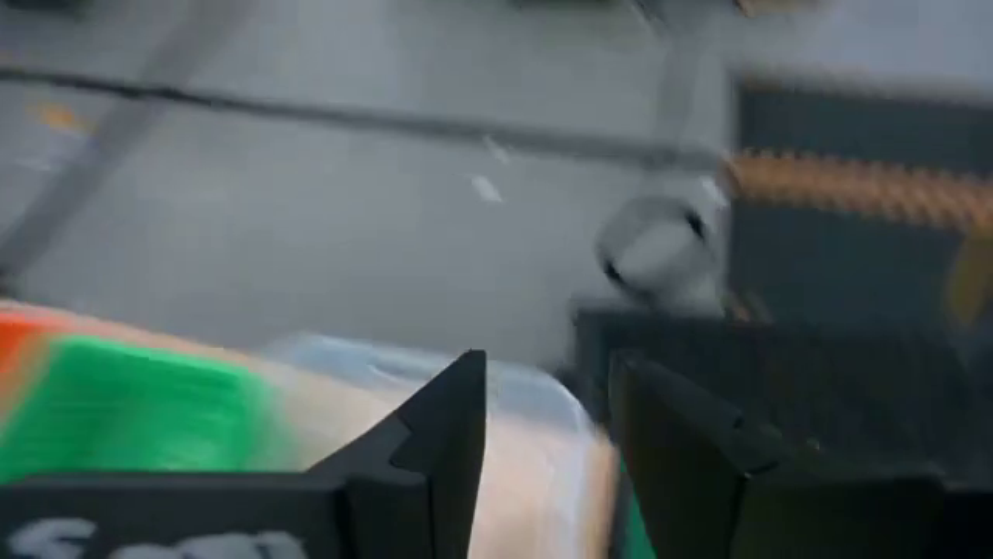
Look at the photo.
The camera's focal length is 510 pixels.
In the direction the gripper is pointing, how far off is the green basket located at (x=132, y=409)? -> 9.8 cm.
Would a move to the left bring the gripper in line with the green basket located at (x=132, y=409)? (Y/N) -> Y.
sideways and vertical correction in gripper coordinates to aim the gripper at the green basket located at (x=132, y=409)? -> Left by 17.9 cm, then down by 7.9 cm.
